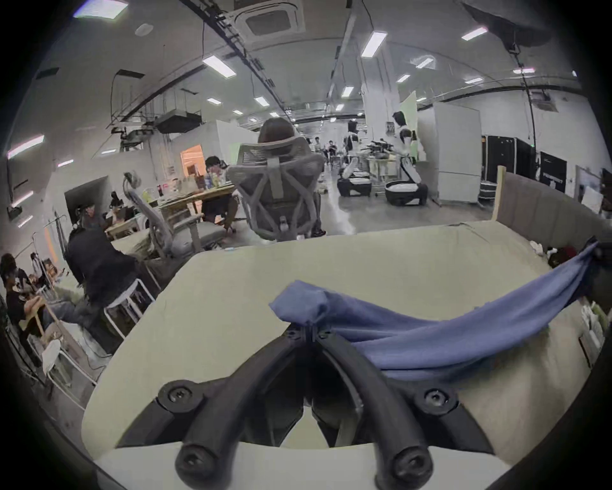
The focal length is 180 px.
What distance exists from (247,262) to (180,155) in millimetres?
7328

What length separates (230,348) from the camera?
0.400 m

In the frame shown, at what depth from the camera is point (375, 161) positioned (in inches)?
127.89

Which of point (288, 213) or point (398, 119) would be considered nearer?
point (288, 213)

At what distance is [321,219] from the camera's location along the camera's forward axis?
257.3cm

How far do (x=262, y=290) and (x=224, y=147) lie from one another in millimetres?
6511

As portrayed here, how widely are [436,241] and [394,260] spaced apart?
0.951 ft

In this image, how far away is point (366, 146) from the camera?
291.9 cm

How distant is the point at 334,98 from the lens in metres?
5.581

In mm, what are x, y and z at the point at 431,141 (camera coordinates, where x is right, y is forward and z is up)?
(2145, 2292, 1793)

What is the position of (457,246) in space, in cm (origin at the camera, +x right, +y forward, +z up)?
(69.0, 64.0, -0.5)

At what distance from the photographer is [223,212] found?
230.8cm

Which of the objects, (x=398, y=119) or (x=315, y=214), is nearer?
(x=315, y=214)

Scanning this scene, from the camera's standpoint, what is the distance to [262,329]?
45.4 centimetres

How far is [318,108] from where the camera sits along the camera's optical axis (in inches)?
239.16

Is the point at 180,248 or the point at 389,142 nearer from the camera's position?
the point at 180,248

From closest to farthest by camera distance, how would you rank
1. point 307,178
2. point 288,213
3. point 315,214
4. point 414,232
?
point 414,232, point 307,178, point 288,213, point 315,214

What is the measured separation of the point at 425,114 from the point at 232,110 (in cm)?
668.1

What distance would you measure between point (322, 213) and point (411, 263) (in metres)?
2.284

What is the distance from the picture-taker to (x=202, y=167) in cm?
557.8

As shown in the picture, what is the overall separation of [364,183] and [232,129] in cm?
543.5

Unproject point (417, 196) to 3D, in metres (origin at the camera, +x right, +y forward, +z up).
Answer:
(1.730, 2.419, 0.766)

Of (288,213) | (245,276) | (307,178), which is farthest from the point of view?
(288,213)
